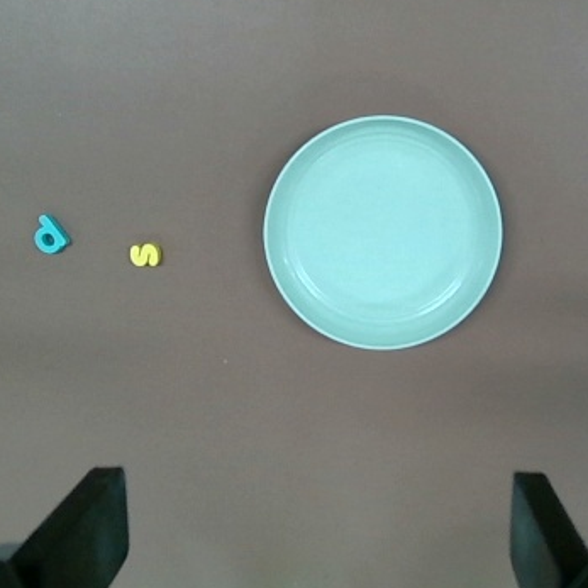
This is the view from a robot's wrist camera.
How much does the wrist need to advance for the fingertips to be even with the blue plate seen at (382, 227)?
Still 40.6cm.
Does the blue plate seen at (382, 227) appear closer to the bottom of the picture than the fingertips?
No.
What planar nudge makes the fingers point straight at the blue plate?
That's 2.6cm to the right and 3.1cm up.
